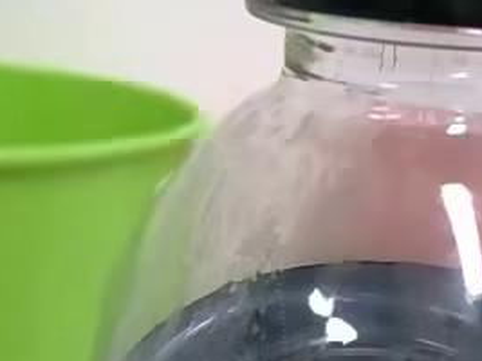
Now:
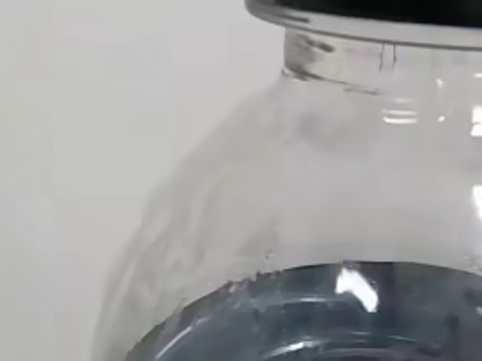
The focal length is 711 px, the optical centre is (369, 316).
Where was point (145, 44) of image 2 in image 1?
out of view
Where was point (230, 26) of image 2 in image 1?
out of view
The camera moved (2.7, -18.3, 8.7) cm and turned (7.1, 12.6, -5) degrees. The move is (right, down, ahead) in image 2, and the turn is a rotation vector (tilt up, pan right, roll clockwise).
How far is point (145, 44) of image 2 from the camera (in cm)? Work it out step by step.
In image 1: out of view, so can't triangulate
Depth by eye ≈ 23.4 cm
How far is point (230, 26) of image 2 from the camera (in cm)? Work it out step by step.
In image 1: out of view, so can't triangulate
Depth by eye ≈ 24.9 cm
